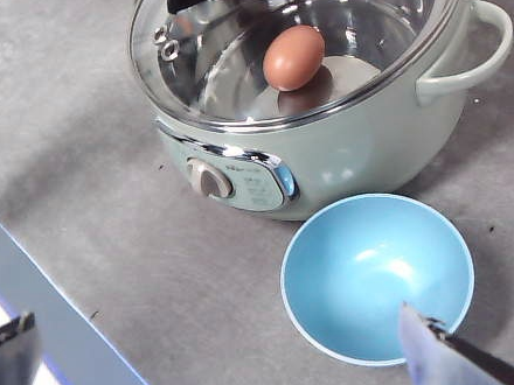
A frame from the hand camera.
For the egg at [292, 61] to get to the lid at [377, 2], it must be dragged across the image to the right.
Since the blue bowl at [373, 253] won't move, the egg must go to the right in the image to meet it.
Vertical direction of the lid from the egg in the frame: up
